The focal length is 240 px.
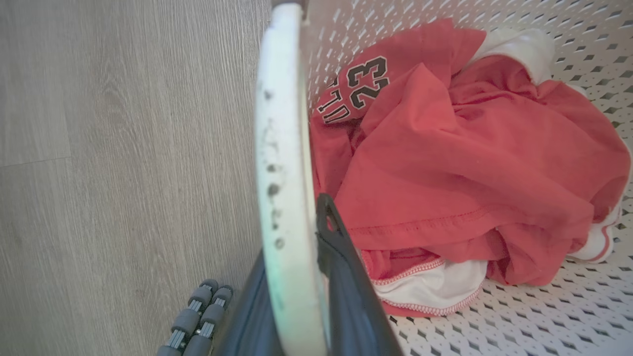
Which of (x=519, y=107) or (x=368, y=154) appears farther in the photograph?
(x=519, y=107)

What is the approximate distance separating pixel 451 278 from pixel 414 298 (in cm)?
3.1

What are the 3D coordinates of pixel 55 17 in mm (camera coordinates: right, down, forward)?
(-378, -222, 326)

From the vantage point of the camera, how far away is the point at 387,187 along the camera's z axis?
0.479 ft

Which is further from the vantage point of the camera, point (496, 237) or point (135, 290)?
point (135, 290)

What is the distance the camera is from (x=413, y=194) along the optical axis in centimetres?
14.7

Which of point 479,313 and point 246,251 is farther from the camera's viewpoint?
point 246,251

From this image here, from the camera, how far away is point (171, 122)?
0.344 m

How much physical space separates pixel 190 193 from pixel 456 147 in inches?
13.44

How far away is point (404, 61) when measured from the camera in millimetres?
159

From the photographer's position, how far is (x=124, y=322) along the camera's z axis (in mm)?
346

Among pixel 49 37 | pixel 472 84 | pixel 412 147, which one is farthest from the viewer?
pixel 49 37

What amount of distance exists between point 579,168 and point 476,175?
107 mm

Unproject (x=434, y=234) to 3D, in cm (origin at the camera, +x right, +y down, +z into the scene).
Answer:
(7.4, 4.1, 14.9)

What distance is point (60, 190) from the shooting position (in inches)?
13.12

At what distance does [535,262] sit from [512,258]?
0.046ft

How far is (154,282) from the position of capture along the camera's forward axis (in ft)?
1.140

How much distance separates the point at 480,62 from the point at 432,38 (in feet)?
0.175

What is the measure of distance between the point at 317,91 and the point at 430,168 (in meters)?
0.090

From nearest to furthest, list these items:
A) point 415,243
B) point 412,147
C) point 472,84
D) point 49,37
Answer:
point 412,147, point 415,243, point 472,84, point 49,37

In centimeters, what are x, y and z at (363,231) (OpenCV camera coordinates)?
(3.1, 3.9, 15.3)

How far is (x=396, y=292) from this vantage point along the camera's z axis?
0.162 m

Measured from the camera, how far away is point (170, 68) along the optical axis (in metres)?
0.342
